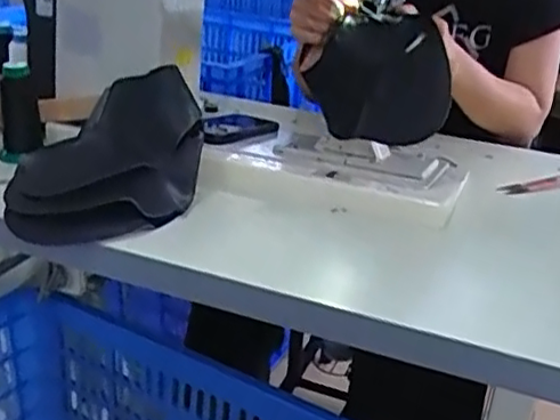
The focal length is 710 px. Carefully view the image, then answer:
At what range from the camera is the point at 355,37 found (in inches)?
36.03

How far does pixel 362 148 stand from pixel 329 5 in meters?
0.191

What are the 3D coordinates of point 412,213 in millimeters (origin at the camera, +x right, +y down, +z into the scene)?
(145, 4, 782)

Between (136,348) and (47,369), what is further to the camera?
(47,369)

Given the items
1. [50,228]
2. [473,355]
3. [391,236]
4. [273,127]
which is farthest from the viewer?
[273,127]

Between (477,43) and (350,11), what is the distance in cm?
35.2

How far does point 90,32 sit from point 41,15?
0.086 m

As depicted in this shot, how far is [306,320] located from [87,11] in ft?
1.864

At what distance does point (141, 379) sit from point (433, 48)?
0.549 metres

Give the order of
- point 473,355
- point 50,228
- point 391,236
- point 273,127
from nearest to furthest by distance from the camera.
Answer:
1. point 473,355
2. point 50,228
3. point 391,236
4. point 273,127

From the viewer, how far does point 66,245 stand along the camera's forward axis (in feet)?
2.340

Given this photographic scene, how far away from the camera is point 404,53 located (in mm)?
891

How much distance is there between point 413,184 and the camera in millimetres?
857

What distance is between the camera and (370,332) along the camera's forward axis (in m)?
0.632

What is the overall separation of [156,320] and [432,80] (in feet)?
1.503

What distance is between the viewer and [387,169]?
897 millimetres

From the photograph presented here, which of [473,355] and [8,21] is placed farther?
[8,21]

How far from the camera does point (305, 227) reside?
2.845 feet

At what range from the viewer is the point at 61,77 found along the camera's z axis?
1.021m

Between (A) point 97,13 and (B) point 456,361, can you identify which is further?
(A) point 97,13

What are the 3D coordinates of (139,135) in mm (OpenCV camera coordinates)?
(-160, -85, 821)

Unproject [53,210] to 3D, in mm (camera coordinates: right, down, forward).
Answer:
(-240, 1, 761)

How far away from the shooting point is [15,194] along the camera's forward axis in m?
0.768
